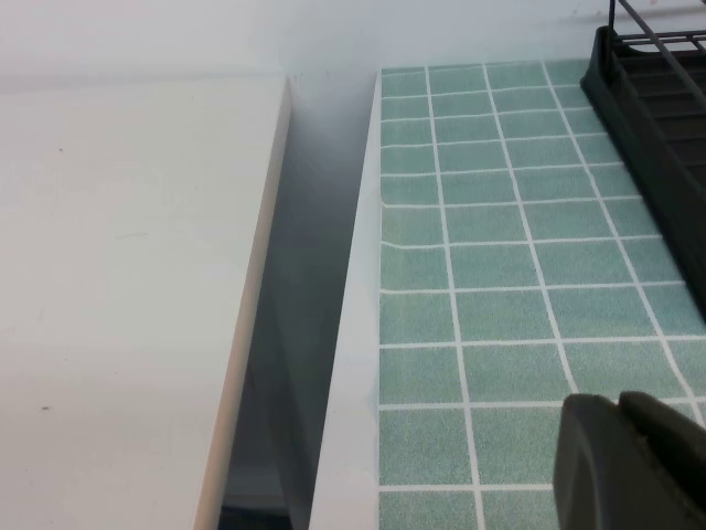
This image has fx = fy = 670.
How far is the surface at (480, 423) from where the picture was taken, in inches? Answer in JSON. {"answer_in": 11.8}
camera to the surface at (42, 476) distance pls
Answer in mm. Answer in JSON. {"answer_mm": 301}
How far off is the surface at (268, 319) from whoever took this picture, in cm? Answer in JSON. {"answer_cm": 78.4}
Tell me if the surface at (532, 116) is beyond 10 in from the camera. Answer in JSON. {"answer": true}
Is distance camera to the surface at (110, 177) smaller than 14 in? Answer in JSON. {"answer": false}
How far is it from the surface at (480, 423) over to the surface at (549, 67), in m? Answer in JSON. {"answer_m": 0.376}
